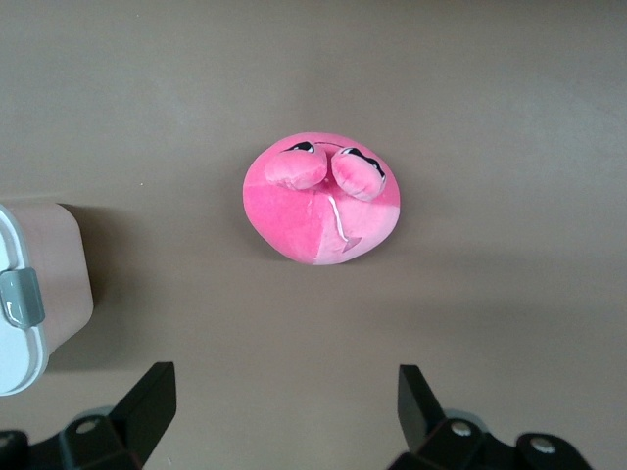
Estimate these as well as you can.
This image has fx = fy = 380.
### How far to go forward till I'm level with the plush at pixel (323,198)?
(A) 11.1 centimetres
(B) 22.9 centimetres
B

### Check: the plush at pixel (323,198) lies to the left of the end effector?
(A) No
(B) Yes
A

